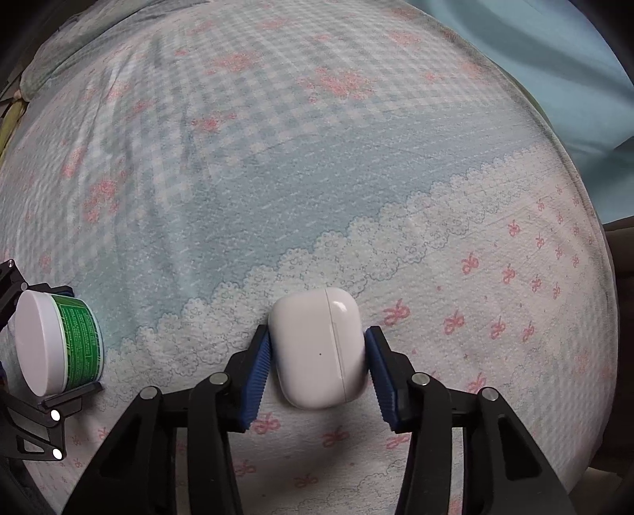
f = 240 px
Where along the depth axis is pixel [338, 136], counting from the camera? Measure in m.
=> 0.143 meters
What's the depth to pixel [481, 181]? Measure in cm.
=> 14.4 centimeters
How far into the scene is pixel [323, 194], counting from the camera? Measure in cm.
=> 13.6 centimeters
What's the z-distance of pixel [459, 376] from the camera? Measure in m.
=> 0.120 meters
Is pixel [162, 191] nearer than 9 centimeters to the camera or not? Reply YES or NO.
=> NO
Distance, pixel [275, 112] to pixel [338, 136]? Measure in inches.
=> 2.0 inches
